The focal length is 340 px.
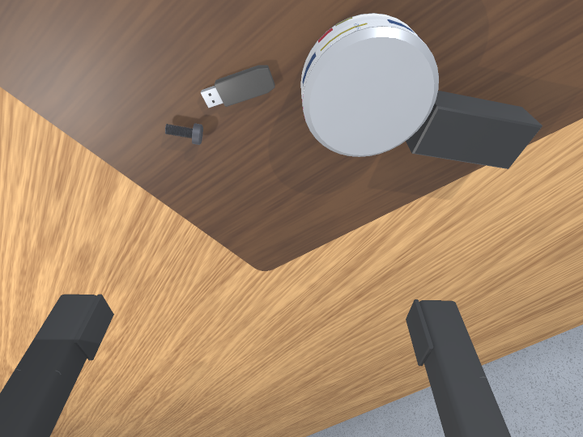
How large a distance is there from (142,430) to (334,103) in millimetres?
959

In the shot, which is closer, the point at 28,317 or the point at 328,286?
the point at 328,286

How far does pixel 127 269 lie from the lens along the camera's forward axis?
0.381 meters

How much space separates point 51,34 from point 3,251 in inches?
10.12

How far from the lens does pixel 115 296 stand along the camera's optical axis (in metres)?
0.419

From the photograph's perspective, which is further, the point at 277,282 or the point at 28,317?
the point at 28,317

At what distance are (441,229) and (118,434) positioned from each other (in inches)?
37.38

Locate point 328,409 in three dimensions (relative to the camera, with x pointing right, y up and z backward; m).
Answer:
(0.083, -0.432, -0.761)

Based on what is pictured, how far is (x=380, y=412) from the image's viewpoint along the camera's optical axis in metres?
0.748

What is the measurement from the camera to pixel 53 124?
25.4 centimetres

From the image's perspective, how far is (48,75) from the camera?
0.229 meters

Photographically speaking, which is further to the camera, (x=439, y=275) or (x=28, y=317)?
(x=28, y=317)

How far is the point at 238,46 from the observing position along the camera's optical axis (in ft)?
0.718

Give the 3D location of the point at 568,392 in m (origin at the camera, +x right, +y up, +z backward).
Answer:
(0.401, -0.251, -0.488)

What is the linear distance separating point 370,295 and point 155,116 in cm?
32.3

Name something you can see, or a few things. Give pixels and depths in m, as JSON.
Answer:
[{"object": "bolt", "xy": [186, 132], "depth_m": 0.250}, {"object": "can", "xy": [368, 85], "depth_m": 0.203}, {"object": "block", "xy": [474, 131], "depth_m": 0.233}, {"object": "plug", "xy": [240, 86], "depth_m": 0.230}]

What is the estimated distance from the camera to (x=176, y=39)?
0.215 metres

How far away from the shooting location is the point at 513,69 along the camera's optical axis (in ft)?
0.767
